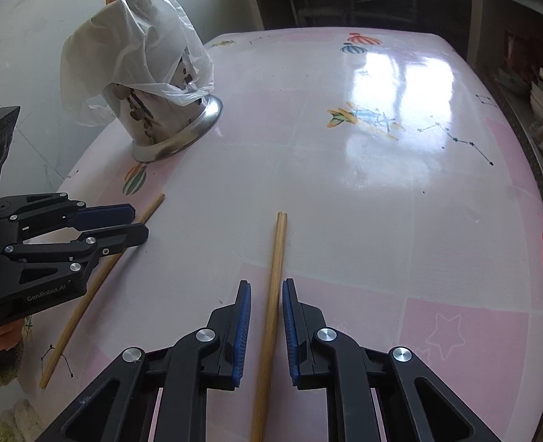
[request] which of point (268, 54) and point (209, 118) does the camera see from farther away
[reply] point (268, 54)
[request] What distance separates point (230, 399) from point (100, 83)?
[reply] 237 millimeters
[request] Work out which of point (423, 311) and point (450, 77) is closer to the camera.
[reply] point (423, 311)
[request] Looking at this photo, what's the depth of point (230, 399)?
[reply] 102 millimeters
[request] Which of point (454, 96) and point (100, 83) is at the greater distance from the camera?
[reply] point (454, 96)
